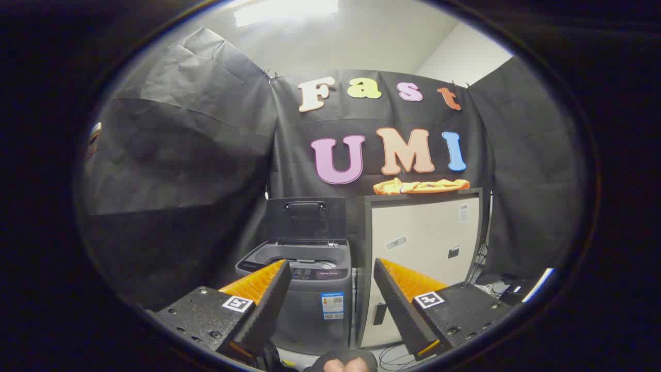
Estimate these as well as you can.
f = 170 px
### Estimate the camera's range to pixel x=285, y=151. Measure in cm. No need to be exact.
Somewhere near 92 centimeters.

### Please tell me the depth of the white cabinet located at x=424, y=242 as seen from the camera. Measure in cm. No need to be exact.
Around 38 centimeters.

### Of the two, the clothes located at x=420, y=186 and pixel x=205, y=172, which one is farther back?
Pixel x=205, y=172 is deeper.

### Identify the one closer to the camera: pixel x=225, y=177 or the washing machine located at x=304, y=289.
It's the washing machine located at x=304, y=289.

### Taking 90 centimeters as the threshold, is pixel x=423, y=243 beyond it from the camera? True or false?
false

### Work out how far pixel x=403, y=199 is from the camera's viewpoint. Measure in cm. No need to be exact.
It's roughly 38 centimeters from the lens.

### Could you work out the distance between the white cabinet located at x=424, y=242 and the washing machine located at x=304, y=289, in cm? No need to be exact.
Approximately 33 centimeters.

### i need the depth for pixel x=473, y=231
Measure in cm. No need to be exact.
About 37 centimeters.

